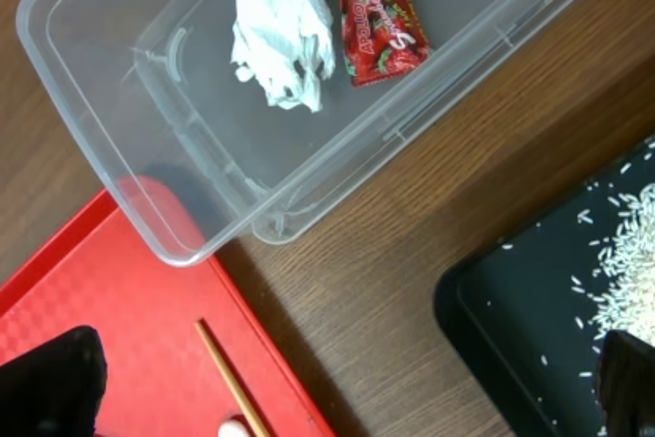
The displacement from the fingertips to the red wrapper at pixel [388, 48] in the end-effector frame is 2.1 cm to the right, 0.8 cm up and 23.2 cm forward.
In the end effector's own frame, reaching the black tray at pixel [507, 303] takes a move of 9.3 cm to the right, 13.1 cm down and 17.3 cm forward.
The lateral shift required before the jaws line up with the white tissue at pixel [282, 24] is 4.3 cm to the left.
